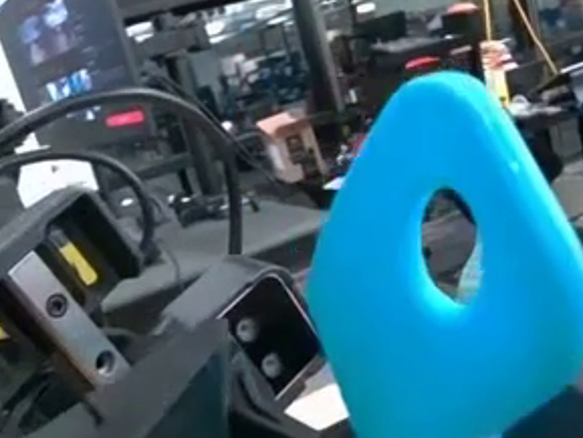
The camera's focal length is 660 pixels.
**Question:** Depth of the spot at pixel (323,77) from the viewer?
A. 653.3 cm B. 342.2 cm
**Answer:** B.

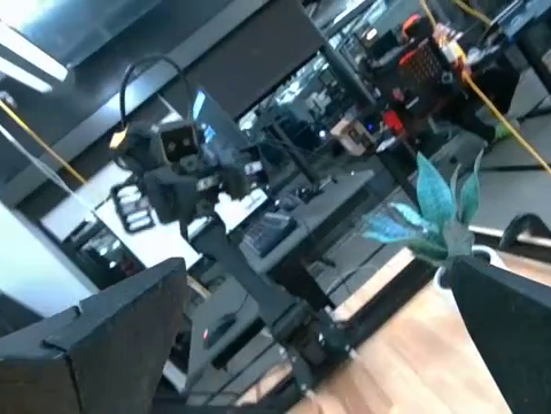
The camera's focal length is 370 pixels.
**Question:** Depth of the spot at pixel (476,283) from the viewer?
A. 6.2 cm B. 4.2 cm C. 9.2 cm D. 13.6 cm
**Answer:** C.

